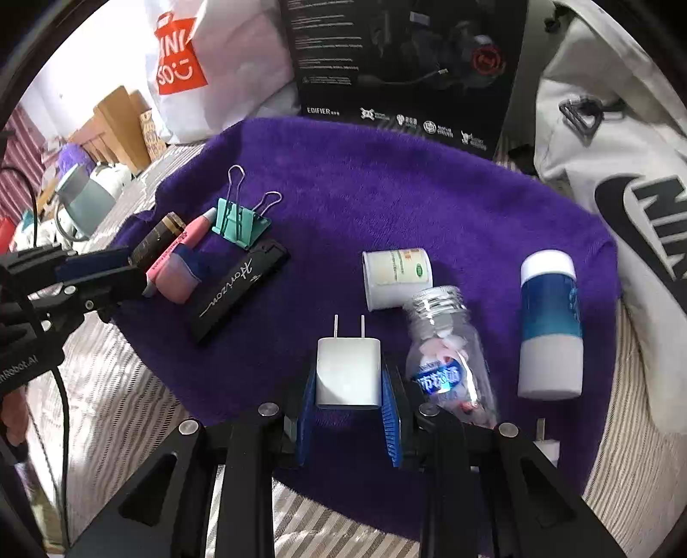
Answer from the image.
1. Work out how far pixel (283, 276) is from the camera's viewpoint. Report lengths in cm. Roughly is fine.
16 centimetres
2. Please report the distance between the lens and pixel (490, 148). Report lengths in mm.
188 millimetres
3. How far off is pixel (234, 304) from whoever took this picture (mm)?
141 millimetres
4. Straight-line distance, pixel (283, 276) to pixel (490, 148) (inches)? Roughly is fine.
8 inches
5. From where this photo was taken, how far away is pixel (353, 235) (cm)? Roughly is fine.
17 centimetres
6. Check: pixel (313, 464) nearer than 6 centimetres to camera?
No
